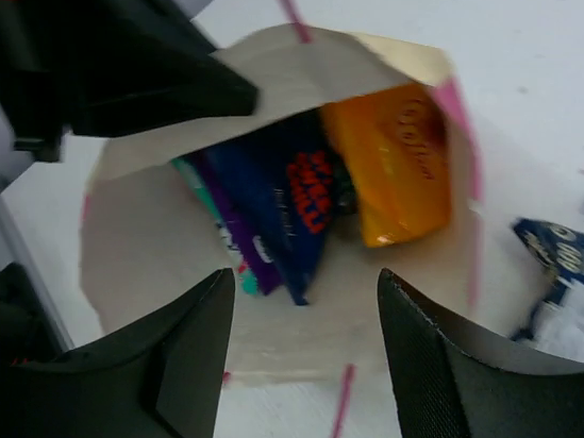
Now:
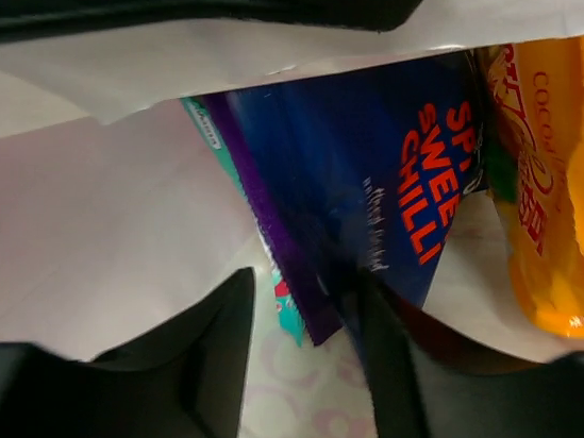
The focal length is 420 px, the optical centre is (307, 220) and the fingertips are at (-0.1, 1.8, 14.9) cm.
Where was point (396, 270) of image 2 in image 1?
[300, 237]
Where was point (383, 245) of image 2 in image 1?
[289, 222]
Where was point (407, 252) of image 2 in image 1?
[304, 226]
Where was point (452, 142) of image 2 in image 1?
[317, 170]
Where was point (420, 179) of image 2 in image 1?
[303, 189]
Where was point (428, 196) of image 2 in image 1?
[309, 197]
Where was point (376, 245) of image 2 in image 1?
[284, 220]
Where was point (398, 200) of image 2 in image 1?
[292, 198]
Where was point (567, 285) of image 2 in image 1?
[366, 217]
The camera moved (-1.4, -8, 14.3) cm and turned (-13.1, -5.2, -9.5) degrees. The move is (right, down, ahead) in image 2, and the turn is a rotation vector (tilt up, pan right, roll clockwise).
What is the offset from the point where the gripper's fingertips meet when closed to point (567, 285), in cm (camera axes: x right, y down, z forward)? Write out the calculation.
Match in image 1: (366, 217)
Lens distortion: small
Corrected for the turn = (366, 217) rotated by (13.1, 5.2, 9.5) degrees = (415, 132)
Parallax in y = 132 - 285 = -153 px
Pixels from centre = 132 - 220 = -88 px
Depth = (focal length · move down - pixels from centre · move ahead) / parallax = (420 · (-8) - (-88) · 14.3) / (-153) = (-3360 - (-1258.4)) / (-153) = -2101.6 / (-153) = 13.7 cm
Right of the camera = (x - centre x) · depth / focal length = (567 - 307) · 13.7 / 420 = 8.5 cm
Down from the camera = (y - centre y) · depth / focal length = (285 - 220) · 13.7 / 420 = 2.1 cm
Offset = (right, down, depth) - fingertips = (8.5, 2.1, 13.7) - (-0.1, 1.8, 14.9) = (8.6, 0.3, -1.2) cm
Between the fingers? no
